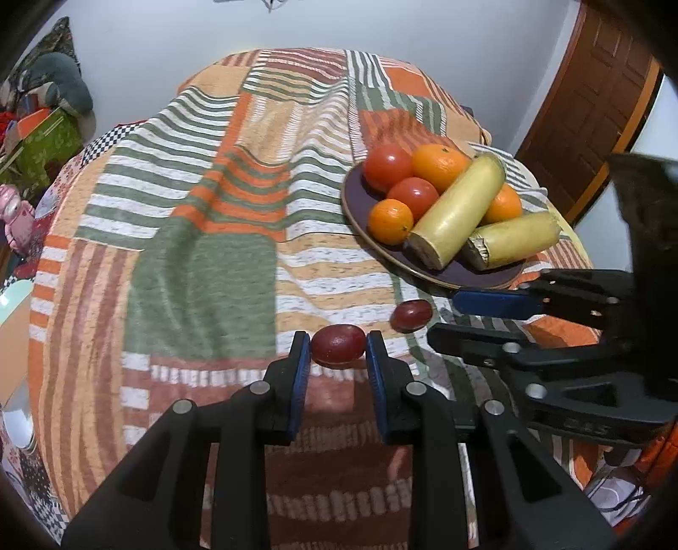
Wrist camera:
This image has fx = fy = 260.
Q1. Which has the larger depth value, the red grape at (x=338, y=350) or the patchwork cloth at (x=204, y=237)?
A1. The patchwork cloth.

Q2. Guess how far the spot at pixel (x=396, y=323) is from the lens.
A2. About 0.157 metres.

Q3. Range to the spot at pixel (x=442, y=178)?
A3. About 0.223 metres.

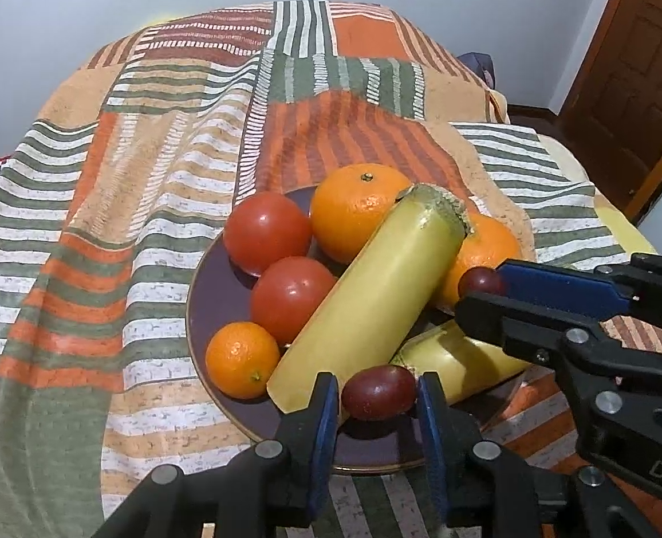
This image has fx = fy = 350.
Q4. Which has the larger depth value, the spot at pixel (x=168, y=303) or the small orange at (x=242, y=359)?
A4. The spot at pixel (x=168, y=303).

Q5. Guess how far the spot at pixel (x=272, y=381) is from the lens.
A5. About 0.132 metres.

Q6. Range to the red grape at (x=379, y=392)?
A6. About 0.111 metres.

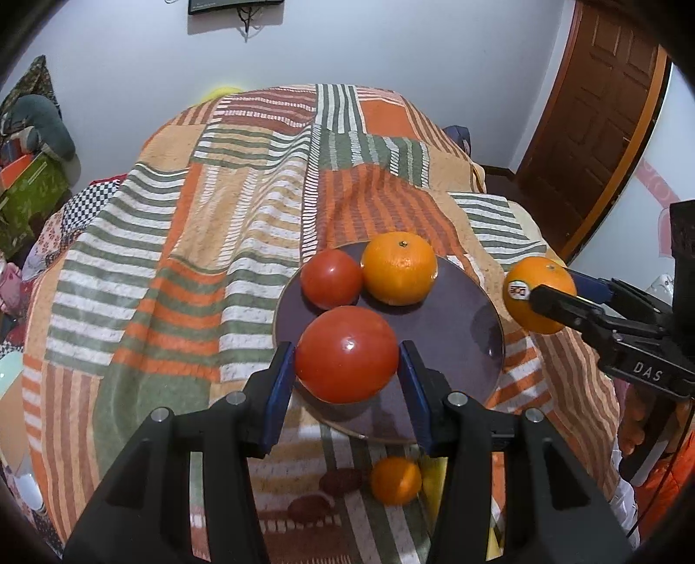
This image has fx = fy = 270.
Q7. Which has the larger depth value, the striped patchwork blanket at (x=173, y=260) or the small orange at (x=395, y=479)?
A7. The striped patchwork blanket.

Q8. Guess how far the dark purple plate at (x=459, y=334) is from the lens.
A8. About 0.213 metres.

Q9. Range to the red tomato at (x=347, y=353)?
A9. About 0.099 metres.

